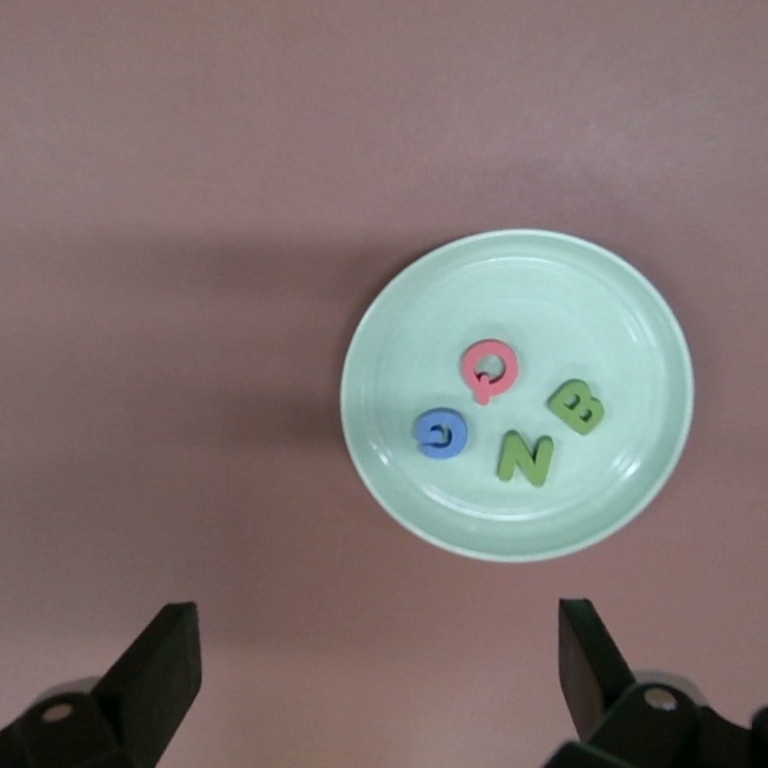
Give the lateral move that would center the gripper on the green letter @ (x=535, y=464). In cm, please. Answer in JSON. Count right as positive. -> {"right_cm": 8.3}
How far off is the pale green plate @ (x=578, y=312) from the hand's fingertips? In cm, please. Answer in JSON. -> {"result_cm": 23.8}
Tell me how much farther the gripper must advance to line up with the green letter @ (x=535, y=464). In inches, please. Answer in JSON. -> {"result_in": 8.3}
